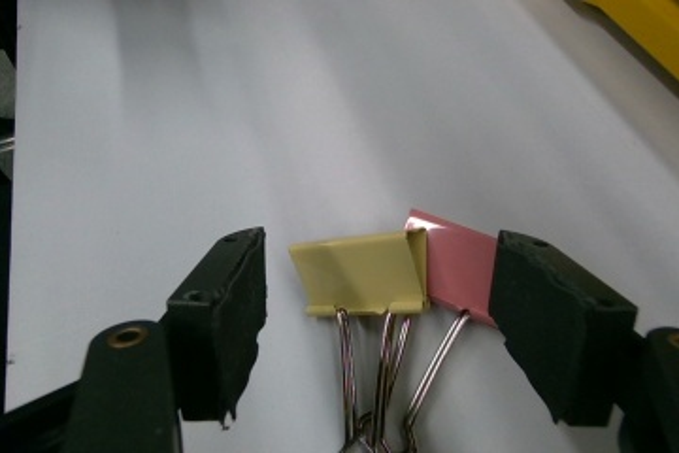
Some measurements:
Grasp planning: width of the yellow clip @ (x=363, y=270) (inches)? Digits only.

1.0

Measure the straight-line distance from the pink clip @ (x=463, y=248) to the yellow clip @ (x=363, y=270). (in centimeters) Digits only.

3.4

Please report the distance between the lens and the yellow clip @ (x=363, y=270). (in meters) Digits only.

0.129

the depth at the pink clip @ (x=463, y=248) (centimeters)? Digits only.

13.3

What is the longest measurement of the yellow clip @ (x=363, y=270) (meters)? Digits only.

0.040

